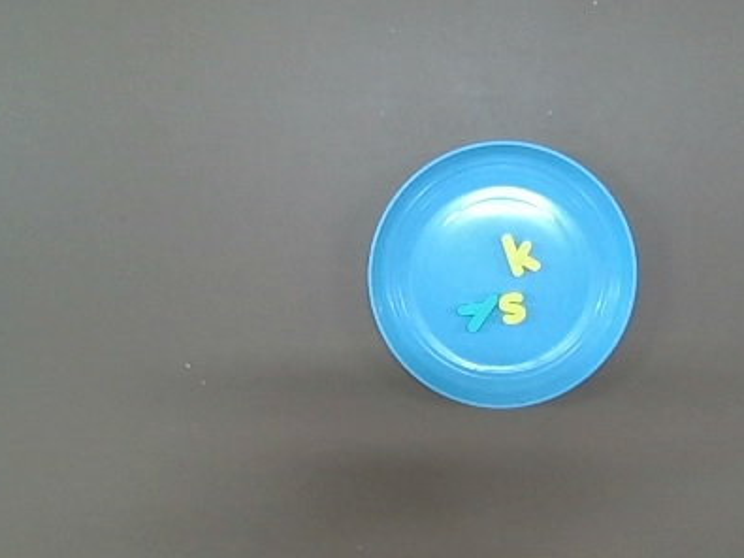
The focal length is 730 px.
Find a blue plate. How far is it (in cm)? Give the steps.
Position in the image: (503, 255)
Opposite edges: (502, 142), (502, 408)
Size in pixels = 408 - 142 = 266 px
Physical size ≈ 19.7 cm
Depth = focal length · physical size / size in pixels = 730 · 19.7 / 266 = 54.1 cm
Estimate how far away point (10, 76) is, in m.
0.552
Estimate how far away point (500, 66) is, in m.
0.543
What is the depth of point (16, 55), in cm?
55.0
